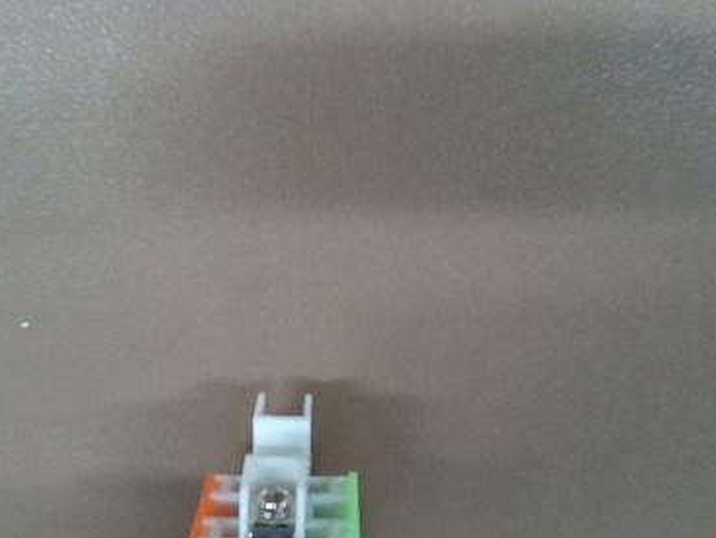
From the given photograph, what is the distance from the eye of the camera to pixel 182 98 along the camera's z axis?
144 mm

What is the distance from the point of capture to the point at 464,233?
15.2 centimetres

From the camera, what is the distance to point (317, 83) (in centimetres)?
14.4

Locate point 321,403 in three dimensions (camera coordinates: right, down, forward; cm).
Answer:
(-0.8, 2.9, 15.9)

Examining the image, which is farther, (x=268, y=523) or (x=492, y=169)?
(x=492, y=169)

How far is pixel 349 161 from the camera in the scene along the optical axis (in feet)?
0.485

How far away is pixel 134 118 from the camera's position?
14.4 centimetres

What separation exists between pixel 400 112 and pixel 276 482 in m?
0.072

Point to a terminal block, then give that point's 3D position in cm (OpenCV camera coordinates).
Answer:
[278,535], at (-1.3, 4.3, 12.0)

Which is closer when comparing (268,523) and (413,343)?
(268,523)

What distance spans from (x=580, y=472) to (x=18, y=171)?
13.2 centimetres

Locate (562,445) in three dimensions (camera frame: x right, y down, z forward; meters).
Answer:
(0.044, 0.038, 0.164)

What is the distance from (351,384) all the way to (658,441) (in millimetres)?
68

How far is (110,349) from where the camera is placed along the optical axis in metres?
0.155

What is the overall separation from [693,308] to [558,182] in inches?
1.55

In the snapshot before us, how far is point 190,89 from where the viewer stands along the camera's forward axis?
0.143 metres

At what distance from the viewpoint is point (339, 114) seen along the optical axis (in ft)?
0.478

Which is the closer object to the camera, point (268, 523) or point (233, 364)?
point (268, 523)
